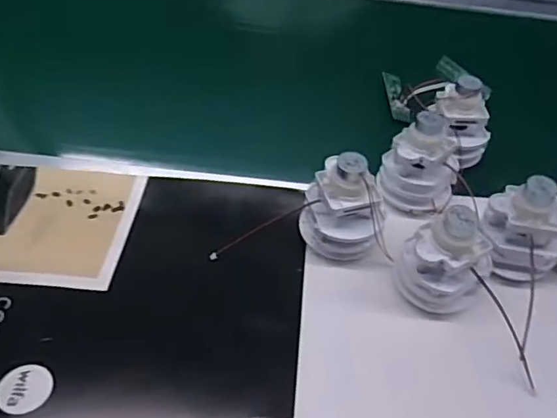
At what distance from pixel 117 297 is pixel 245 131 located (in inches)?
29.86

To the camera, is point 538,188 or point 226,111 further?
point 226,111

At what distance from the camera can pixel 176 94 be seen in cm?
109.2

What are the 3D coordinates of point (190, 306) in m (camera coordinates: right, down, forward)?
(-0.067, 0.077, 0.409)

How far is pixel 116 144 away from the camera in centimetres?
110.1

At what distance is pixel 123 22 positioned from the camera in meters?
1.038

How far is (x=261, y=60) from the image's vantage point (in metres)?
1.113

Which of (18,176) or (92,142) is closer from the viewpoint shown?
(18,176)

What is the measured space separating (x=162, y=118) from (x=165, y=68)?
0.099m

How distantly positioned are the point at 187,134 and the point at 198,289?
741mm

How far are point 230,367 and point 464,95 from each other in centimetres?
32.1

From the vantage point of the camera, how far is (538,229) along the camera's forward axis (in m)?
0.387

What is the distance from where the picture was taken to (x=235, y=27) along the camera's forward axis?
1.074 meters

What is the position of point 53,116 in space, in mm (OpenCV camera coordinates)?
(-434, -179, 1067)

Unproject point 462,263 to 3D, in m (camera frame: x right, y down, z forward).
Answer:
(0.134, 0.040, 0.363)

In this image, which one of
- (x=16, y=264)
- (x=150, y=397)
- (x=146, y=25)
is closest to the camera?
(x=150, y=397)

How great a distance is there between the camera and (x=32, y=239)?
437mm

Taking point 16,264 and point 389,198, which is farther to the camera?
point 389,198

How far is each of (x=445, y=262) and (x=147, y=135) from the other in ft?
2.811

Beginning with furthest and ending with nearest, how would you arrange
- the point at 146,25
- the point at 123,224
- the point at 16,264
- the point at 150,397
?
the point at 146,25, the point at 123,224, the point at 16,264, the point at 150,397

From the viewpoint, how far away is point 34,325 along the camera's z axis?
15.34 inches

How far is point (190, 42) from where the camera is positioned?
3.509 feet

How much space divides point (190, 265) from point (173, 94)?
72.9 cm
